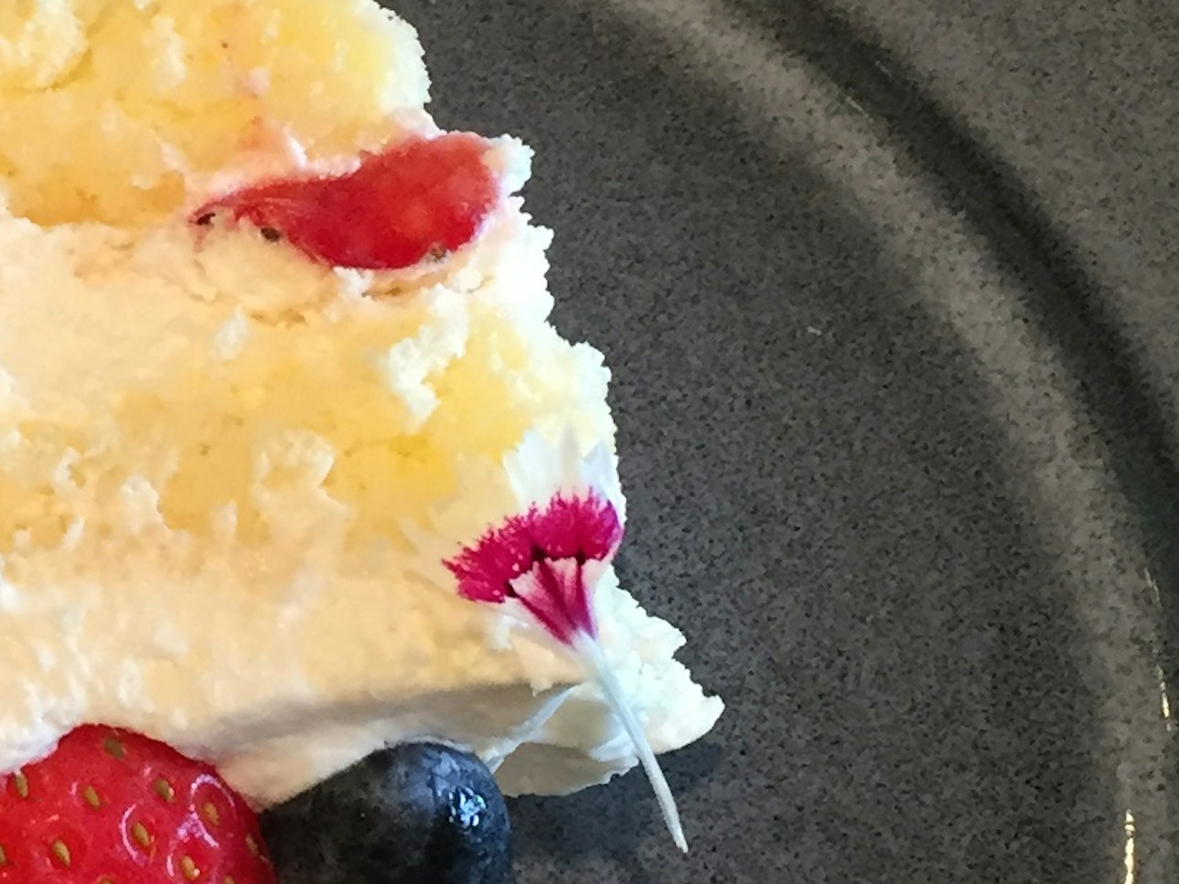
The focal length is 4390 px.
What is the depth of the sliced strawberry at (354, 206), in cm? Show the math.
Edges: (192, 224), (488, 143)
Physical size ≈ 2.3 cm
Size in the image = √((488 − 192)² + (224 − 143)²) = 307 px
Depth = focal length × physical size ÷ size in the image = 4390 × 2.3 ÷ 307 = 32.9 cm
